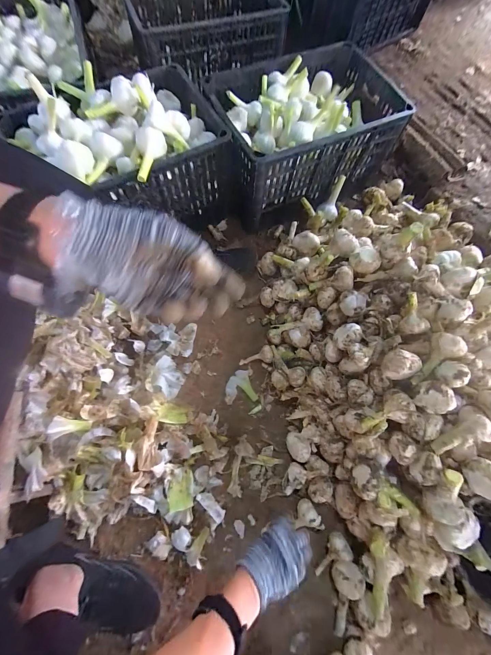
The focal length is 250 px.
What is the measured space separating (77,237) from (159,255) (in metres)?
0.062

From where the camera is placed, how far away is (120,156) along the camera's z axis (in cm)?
52.8

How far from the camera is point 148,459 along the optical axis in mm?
506

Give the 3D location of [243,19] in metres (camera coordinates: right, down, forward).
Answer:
(-0.007, -0.963, 0.795)

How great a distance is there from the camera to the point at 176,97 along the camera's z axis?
0.681 meters

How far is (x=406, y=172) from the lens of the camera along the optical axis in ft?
2.801

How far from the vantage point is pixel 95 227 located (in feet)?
0.670

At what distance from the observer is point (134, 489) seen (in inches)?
19.07

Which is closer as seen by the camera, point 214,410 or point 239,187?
point 214,410

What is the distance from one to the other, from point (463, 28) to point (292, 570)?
1766mm

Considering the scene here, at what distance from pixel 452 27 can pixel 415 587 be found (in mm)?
1705

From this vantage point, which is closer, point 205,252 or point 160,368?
point 205,252

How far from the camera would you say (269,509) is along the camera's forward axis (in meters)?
0.539

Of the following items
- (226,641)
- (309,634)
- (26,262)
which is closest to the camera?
(26,262)

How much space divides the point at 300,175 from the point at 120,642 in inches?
41.51

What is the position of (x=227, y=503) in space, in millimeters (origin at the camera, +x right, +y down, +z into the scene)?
(-38, 377, 545)

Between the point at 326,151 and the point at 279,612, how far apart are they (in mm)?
1001

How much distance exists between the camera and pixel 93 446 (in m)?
0.517

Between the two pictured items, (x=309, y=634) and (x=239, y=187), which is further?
(x=239, y=187)

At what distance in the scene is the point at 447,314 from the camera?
440mm

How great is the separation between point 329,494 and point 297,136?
840 mm

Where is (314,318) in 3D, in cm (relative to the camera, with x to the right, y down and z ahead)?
(15.4, -2.0, 56.8)

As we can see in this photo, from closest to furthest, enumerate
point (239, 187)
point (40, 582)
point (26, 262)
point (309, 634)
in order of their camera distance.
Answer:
point (26, 262) < point (40, 582) < point (309, 634) < point (239, 187)
